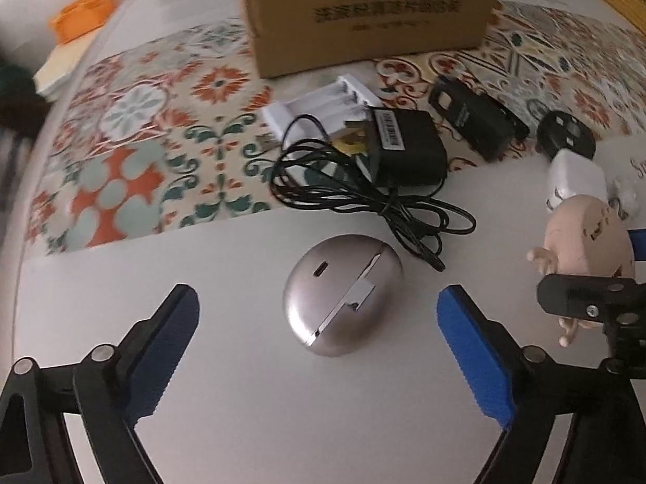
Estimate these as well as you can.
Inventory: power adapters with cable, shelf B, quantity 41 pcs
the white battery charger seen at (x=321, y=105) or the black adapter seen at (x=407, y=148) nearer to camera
black adapter

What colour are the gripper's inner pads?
blue

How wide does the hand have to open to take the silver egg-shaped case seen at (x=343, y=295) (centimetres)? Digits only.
4.6

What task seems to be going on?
picking up a small rounded case

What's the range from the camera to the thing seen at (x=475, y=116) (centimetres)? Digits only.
19.6

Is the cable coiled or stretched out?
The cable is loosely coiled.

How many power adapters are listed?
41 pcs

